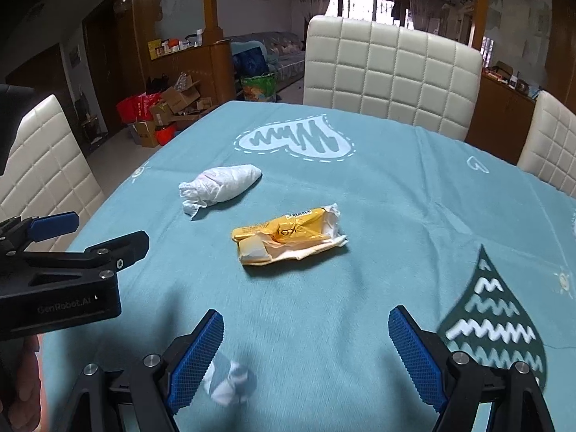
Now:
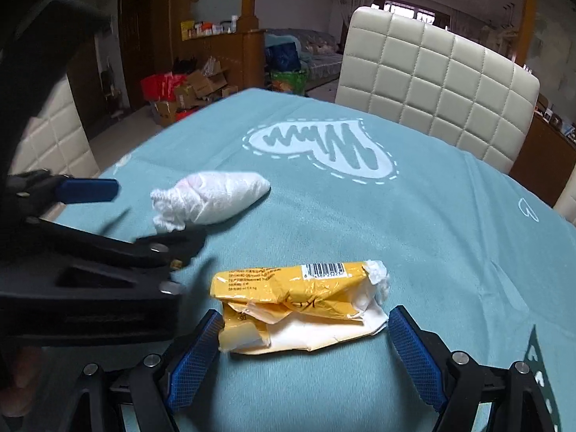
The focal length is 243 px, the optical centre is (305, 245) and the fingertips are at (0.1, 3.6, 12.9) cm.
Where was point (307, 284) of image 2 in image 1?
[289, 220]
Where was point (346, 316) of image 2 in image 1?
[318, 235]
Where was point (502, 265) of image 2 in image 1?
[446, 204]
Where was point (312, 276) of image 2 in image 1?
[292, 216]
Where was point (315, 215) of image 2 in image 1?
[295, 186]
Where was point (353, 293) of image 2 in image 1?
[322, 223]
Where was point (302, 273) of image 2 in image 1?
[286, 216]
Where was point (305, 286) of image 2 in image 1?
[288, 221]
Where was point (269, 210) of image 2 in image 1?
[263, 188]
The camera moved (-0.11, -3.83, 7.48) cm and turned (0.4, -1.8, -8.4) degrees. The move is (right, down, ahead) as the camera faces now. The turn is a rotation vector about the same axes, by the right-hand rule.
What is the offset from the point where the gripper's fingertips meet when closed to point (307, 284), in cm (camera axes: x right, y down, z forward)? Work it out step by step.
Match in image 1: (289, 220)
Lens distortion: small
With the camera's turn undone = (289, 220) rotated by (-0.4, 1.8, 8.4) degrees = (300, 220)
Parallax in y = 220 - 284 = -64 px
Pixels from centre = 220 - 245 = -25 px
Depth = (focal length * move down - pixels from centre * move ahead) / parallax = (243 * (-3.83) - (-25) * 7.48) / (-64) = (-930.69 - (-187)) / (-64) = -743.69 / (-64) = 11.6 cm
Right of the camera = (x - centre x) * depth / focal length = (307 - 305) * 11.6 / 243 = 0.1 cm
Down from the camera = (y - centre y) * depth / focal length = (284 - 245) * 11.6 / 243 = 1.9 cm
Offset = (right, down, depth) - fingertips = (0.1, 1.9, 11.6) - (0.1, 3.6, 12.9) = (0.0, -1.7, -1.3) cm
Is that point where the fingertips would close? no
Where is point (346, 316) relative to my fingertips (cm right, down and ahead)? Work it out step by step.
Match in image 1: (318, 235)
Lens distortion: small
With the camera's turn undone = (318, 235) rotated by (-0.4, 1.8, 8.4) degrees = (327, 239)
Parallax in y = 239 - 316 = -77 px
Pixels from centre = 239 - 245 = -6 px
Depth = (focal length * move down - pixels from centre * move ahead) / parallax = (243 * (-3.83) - (-6) * 7.48) / (-77) = (-930.69 - (-44.88)) / (-77) = -885.81 / (-77) = 11.5 cm
Right of the camera ≈ 2.0 cm
Down from the camera ≈ 3.5 cm
Offset = (right, down, depth) - fingertips = (2.0, 3.5, 11.5) - (0.1, 3.6, 12.9) = (1.9, -0.1, -1.4) cm
Is that point where the fingertips would close? yes
